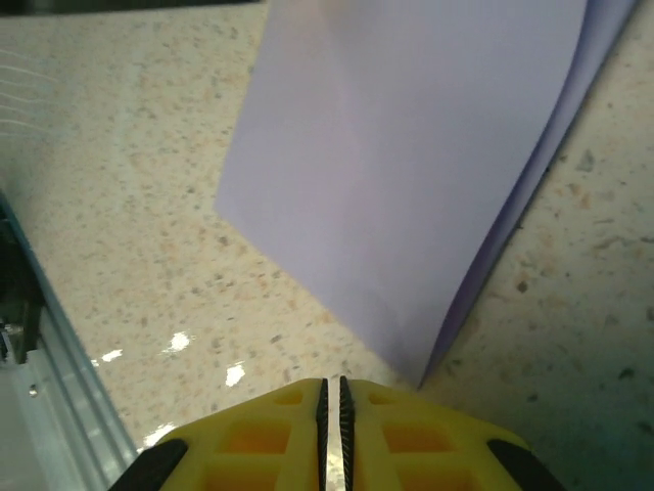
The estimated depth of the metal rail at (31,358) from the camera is 0.316 m.
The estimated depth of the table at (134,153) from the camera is 0.189 m.
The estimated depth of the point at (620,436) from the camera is 0.070 m.
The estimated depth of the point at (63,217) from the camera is 0.259 m.
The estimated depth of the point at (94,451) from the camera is 0.237 m.
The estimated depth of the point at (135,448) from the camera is 0.199 m.
